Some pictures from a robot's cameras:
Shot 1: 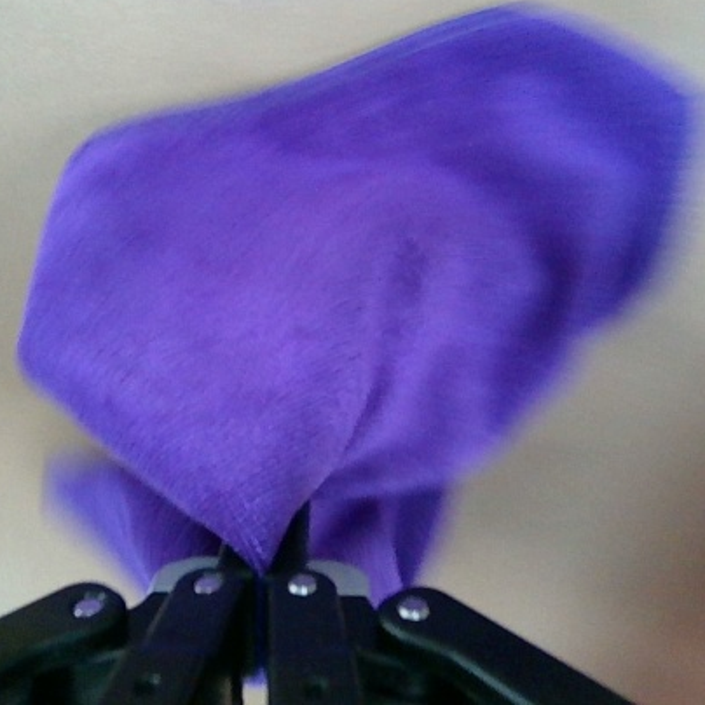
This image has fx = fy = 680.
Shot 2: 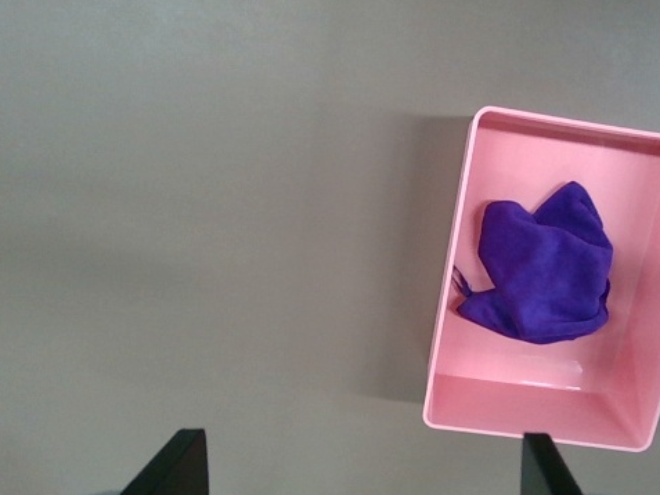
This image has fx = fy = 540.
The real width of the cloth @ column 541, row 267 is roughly 139 mm.
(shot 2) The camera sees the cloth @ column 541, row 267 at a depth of 558 mm.
